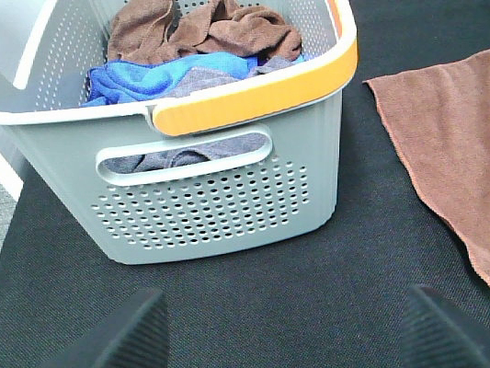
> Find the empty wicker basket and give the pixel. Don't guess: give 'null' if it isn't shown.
null
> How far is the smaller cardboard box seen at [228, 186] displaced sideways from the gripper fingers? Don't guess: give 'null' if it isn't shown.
null
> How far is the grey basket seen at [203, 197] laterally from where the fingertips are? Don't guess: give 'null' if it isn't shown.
5.9 centimeters to the left
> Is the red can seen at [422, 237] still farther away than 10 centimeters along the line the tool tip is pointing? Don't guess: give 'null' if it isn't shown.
null
